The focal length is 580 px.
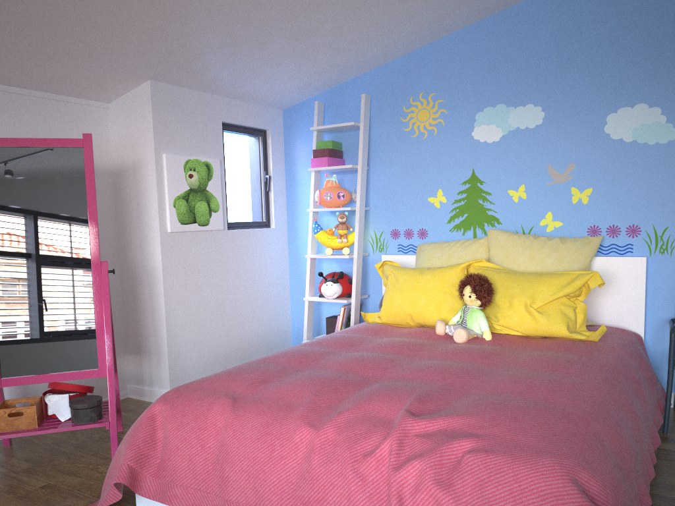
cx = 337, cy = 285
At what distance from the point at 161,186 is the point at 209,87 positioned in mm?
700

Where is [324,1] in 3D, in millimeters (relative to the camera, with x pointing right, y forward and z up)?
(-61, 2784, 1353)

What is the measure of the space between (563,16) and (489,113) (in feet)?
2.04

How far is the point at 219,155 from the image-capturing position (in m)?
3.69

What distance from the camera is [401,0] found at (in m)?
2.96

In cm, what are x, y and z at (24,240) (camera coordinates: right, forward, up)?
(-142, 265, 20)

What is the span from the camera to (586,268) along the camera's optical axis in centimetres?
304

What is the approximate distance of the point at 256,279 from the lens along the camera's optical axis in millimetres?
4043

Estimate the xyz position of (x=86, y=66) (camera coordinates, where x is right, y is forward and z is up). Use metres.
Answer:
(-1.24, 2.88, 1.08)

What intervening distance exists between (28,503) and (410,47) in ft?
10.3

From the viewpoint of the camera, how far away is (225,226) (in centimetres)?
375

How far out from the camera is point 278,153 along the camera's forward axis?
4.20m

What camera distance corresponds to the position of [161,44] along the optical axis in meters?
2.84

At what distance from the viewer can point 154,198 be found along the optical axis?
329 centimetres

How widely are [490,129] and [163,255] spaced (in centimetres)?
205

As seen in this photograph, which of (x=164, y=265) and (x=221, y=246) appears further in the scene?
(x=221, y=246)

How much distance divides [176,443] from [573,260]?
216 cm

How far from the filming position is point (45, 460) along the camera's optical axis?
2.67 m

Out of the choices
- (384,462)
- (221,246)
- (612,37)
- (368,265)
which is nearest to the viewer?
(384,462)

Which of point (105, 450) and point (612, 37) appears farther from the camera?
point (612, 37)

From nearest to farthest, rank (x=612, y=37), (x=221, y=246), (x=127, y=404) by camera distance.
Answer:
(x=612, y=37)
(x=127, y=404)
(x=221, y=246)

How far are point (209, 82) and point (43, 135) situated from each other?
96cm

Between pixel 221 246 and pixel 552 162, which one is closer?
pixel 552 162
